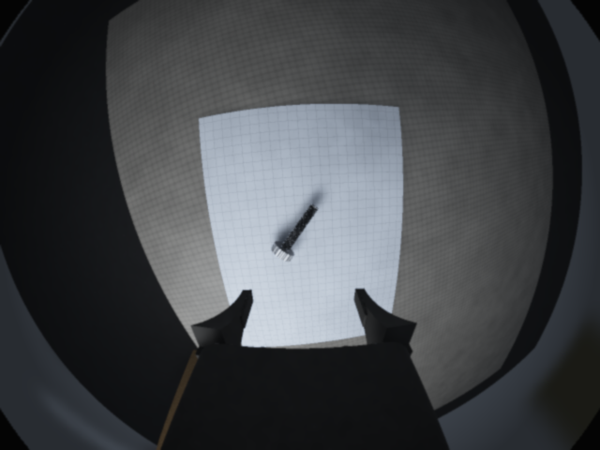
In this image, the depth of the point at (495, 231) is roughly 301 millimetres.
As for the point at (130, 329) and the bolt at (284, 247), the farther away is the point at (130, 329).
A string stretched from the point at (391, 200) to the bolt at (284, 247) would measure 151 millimetres.
Of the point at (322, 23) and the point at (507, 105), the one sitting further away is the point at (507, 105).
Looking through the camera, the point at (229, 265) is about 280 millimetres away.
